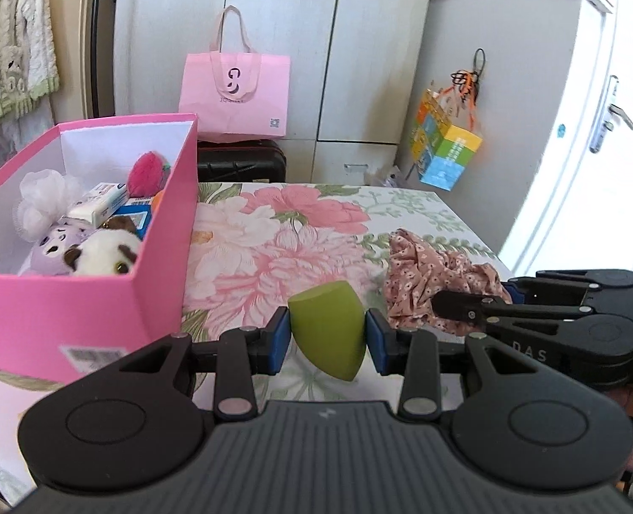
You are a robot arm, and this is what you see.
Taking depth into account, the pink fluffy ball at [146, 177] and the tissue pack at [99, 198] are 0.071 meters apart.
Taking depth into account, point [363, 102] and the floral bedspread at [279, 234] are 0.891 meters apart.
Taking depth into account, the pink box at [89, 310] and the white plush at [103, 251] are 0.075 meters apart.
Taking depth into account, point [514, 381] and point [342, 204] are 0.385 meters apart.
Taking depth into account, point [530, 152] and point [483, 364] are 0.738 meters apart.
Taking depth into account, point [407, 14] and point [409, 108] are 0.381 meters apart.
